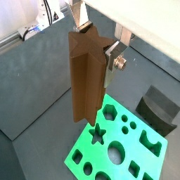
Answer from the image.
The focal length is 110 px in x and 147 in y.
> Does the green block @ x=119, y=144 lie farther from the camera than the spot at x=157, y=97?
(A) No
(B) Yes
A
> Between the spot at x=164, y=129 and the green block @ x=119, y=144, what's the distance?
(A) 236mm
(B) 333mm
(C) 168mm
C
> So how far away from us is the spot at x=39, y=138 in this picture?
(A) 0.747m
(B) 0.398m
B
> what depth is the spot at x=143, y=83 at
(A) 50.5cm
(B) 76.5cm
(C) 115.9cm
A
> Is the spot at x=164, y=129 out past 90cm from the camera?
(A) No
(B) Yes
A
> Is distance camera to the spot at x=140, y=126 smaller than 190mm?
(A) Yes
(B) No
B
